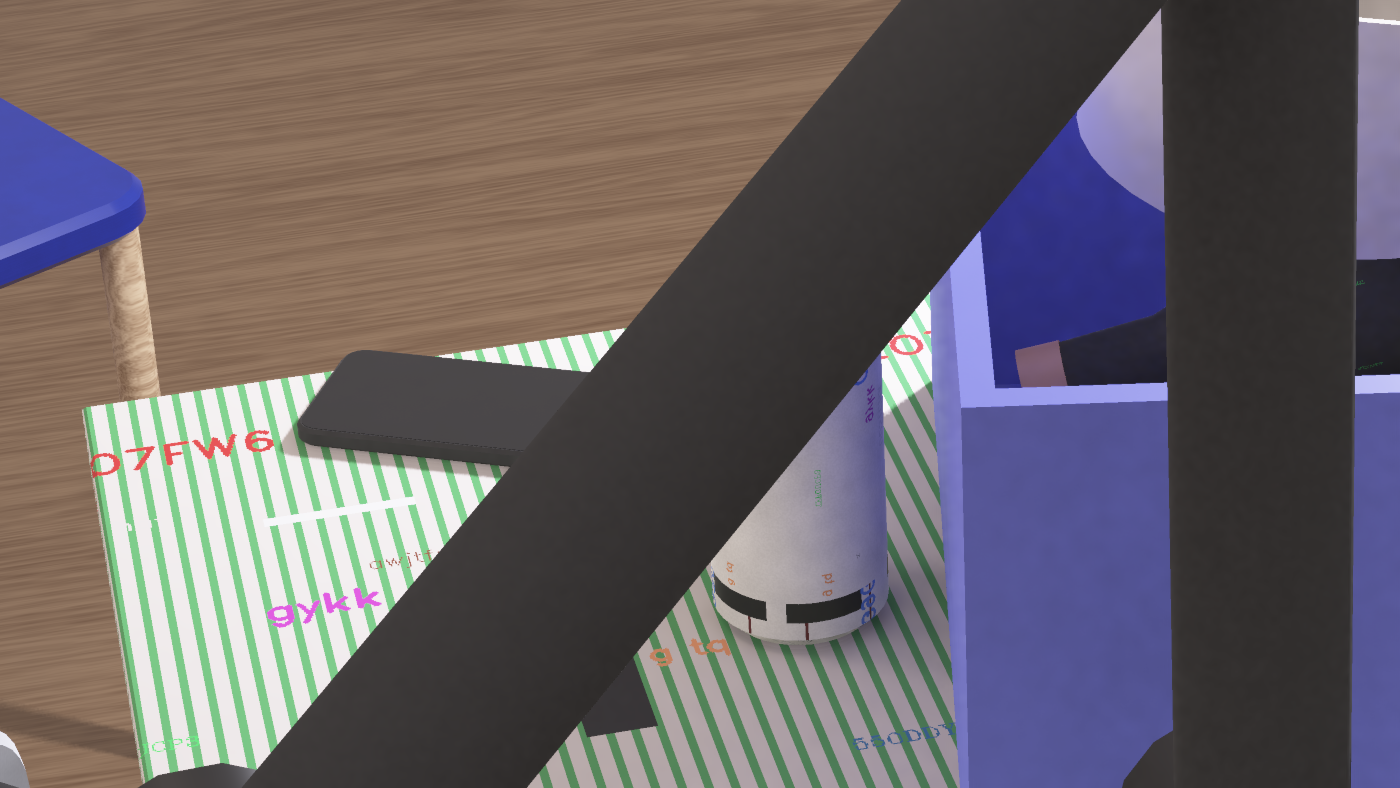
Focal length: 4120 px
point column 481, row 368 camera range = 5.7 feet
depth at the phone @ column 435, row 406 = 5.6 feet
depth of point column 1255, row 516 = 3.7 feet
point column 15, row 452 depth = 11.0 feet
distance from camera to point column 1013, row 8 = 3.2 feet
